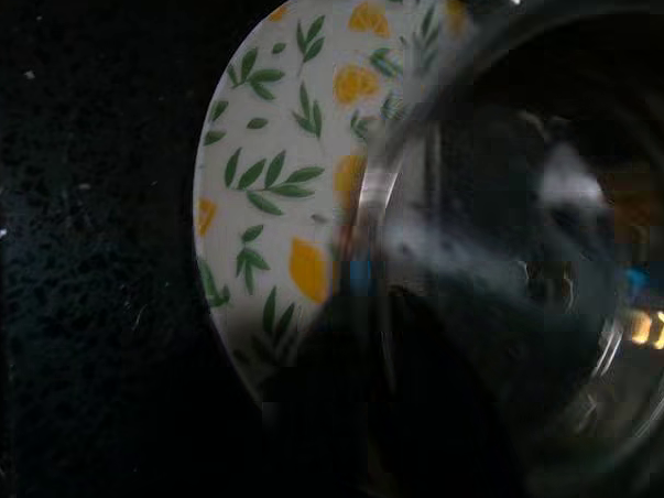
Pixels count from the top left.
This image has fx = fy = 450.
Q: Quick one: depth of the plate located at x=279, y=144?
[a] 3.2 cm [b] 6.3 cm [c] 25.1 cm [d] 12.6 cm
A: d
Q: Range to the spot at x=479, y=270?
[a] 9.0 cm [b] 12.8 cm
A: b
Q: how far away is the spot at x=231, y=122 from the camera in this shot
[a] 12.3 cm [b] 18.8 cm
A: a
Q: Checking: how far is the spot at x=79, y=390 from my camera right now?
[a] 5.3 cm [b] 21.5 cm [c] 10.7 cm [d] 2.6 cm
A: c
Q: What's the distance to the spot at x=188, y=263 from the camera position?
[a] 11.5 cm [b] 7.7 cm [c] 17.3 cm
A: a
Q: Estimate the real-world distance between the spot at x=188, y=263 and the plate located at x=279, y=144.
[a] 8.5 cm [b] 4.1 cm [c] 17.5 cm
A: b
